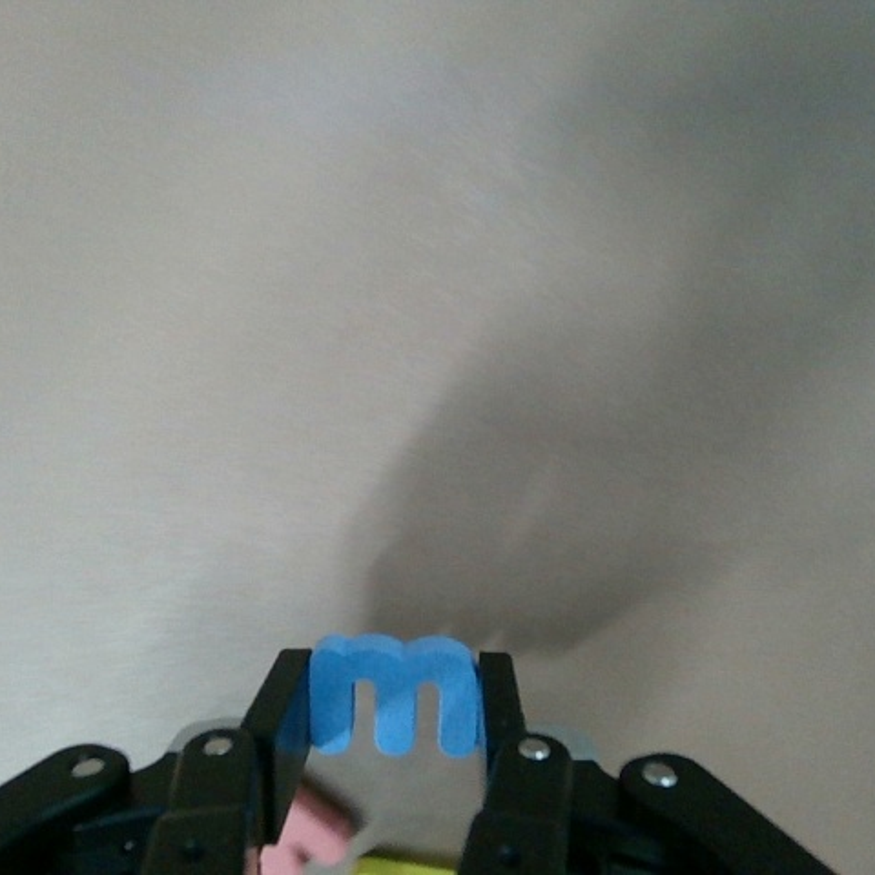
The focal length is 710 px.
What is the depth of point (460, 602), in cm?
17.6
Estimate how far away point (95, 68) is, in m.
0.170
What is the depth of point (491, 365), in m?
0.170
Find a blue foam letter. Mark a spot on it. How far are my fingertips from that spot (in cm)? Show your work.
Where the fingertips would meet: pixel (393, 712), depth: about 16.4 cm
Blue foam letter: pixel (438, 660), depth: about 15.1 cm
Forward = object depth - fingertip depth = 15.1 - 16.4 = -1.3 cm
Right of the fingertips: about 1.1 cm
Down from the fingertips: about -1.6 cm
Total distance = sqrt(forward^2 + right^2 + down^2) = sqrt((-1.3)^2 + 1.1^2 + (-1.6)^2) = 2.3 cm
